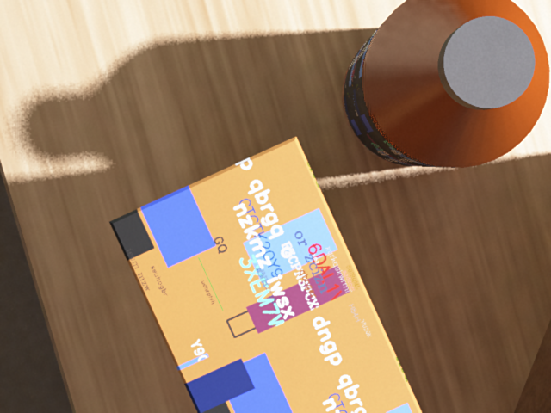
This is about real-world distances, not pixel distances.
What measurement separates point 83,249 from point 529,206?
22.3 centimetres

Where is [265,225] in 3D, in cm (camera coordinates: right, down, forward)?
(-0.3, 0.5, 30.9)

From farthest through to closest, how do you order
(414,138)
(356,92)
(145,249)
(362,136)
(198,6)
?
1. (198,6)
2. (362,136)
3. (356,92)
4. (414,138)
5. (145,249)

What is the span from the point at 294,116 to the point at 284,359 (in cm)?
29.7

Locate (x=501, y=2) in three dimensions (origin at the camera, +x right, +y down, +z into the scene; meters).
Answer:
(0.084, -0.076, 0.445)

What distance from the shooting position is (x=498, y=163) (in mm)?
597

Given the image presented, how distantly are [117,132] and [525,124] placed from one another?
227 millimetres

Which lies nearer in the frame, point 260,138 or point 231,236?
point 231,236

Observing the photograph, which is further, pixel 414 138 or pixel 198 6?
pixel 198 6

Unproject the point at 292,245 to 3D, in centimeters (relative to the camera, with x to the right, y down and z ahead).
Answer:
(0.4, 1.0, 30.9)

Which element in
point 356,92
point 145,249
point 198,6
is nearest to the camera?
point 145,249

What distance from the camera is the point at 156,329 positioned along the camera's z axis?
0.598 meters

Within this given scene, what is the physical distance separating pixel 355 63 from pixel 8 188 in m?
0.190

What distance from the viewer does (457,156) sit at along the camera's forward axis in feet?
1.466

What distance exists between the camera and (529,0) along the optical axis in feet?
1.949

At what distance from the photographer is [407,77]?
430 mm

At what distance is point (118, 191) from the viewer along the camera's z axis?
595mm

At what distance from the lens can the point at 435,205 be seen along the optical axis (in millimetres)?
597

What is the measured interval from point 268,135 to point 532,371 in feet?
0.579

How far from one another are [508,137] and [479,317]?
0.177 metres

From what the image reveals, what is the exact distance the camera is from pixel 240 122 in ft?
1.951

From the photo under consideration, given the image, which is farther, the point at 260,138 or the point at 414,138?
the point at 260,138

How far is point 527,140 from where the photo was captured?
0.597m
